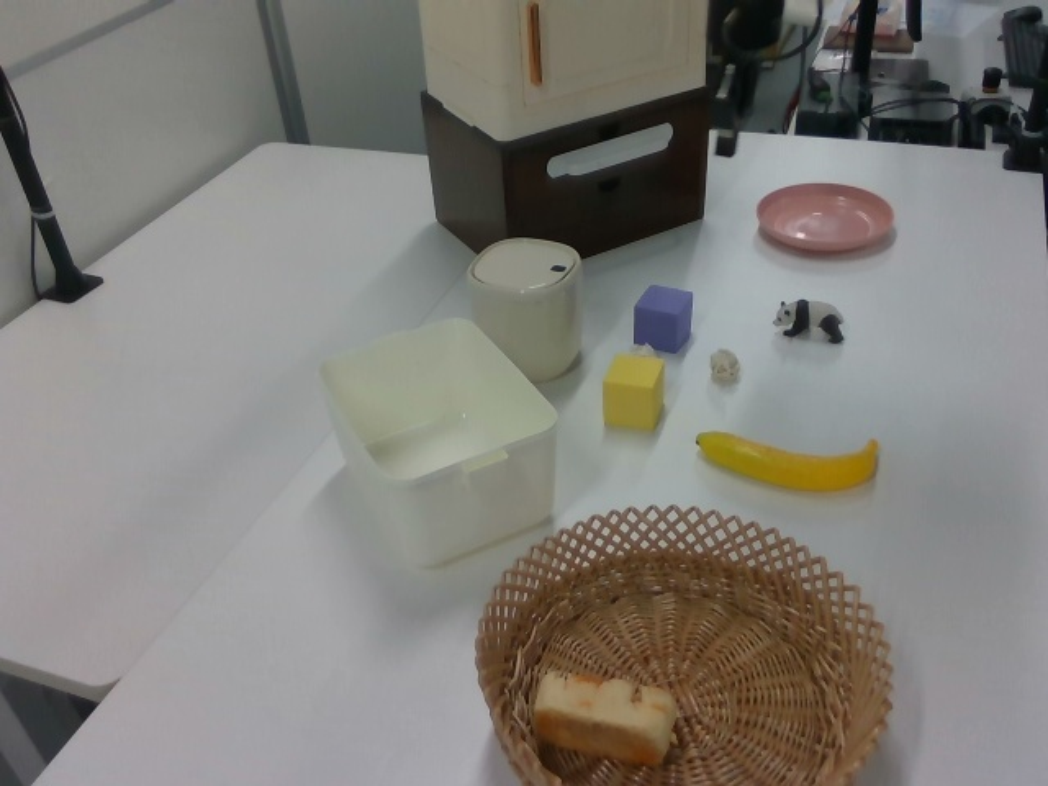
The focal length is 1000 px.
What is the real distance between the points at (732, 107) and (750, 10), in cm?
9.3
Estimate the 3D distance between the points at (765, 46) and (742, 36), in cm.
2.8
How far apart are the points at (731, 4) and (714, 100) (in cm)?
9.2
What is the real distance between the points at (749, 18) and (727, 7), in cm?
2.4
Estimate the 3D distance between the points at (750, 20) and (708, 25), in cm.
5.0
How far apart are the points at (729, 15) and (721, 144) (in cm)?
15.0
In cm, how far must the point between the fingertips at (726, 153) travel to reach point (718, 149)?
1.2
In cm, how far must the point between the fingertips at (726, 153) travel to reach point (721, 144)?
2.0
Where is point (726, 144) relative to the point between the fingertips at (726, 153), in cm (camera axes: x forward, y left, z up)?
-2.0, 0.4, 0.4
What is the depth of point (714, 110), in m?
1.031
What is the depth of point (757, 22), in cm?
97.7
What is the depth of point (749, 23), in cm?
97.8
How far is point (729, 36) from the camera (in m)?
0.992
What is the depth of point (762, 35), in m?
0.987
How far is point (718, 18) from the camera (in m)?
0.990
